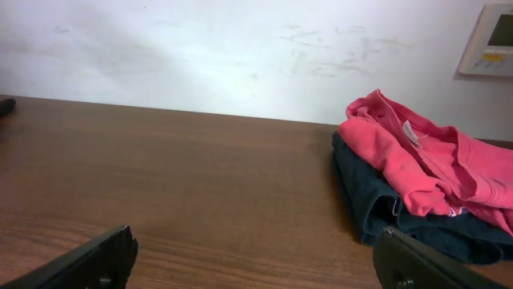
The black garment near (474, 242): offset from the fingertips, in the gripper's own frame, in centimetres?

25 cm to the right, 15 cm down and 15 cm forward

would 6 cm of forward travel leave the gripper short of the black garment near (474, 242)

yes

